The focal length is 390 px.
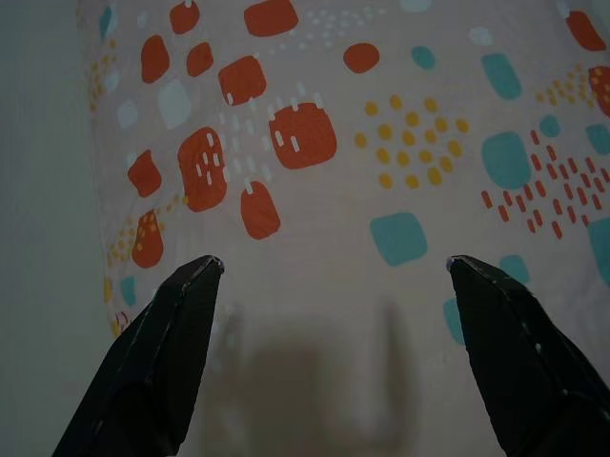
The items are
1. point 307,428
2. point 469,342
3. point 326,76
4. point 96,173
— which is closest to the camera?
point 469,342

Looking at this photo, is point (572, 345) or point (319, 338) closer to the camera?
point (572, 345)

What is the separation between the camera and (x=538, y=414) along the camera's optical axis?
0.224 ft

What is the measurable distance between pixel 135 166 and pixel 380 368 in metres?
0.19

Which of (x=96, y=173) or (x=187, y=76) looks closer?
(x=187, y=76)

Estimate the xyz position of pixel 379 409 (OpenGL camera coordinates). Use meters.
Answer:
(0.035, -0.091, -0.190)

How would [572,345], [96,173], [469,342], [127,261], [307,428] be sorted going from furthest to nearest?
1. [96,173]
2. [127,261]
3. [307,428]
4. [469,342]
5. [572,345]

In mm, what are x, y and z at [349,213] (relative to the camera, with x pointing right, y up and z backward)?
(20, 6, -197)

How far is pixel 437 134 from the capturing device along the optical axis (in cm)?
20.7

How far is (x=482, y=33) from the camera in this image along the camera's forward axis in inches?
8.99

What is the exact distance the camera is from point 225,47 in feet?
0.75

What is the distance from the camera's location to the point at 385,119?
0.674ft

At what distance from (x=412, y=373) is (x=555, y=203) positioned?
121 millimetres

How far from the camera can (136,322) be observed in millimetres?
77

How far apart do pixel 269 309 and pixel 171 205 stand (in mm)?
85

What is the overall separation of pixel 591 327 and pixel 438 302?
88mm

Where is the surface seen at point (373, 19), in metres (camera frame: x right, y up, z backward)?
(0.037, 0.120, -0.224)

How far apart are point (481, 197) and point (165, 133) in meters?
0.18

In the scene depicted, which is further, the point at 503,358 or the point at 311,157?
the point at 311,157

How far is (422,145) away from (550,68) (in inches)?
3.99

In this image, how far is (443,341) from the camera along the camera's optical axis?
192mm

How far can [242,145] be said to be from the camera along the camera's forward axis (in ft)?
0.69

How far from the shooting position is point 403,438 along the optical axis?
0.629 feet
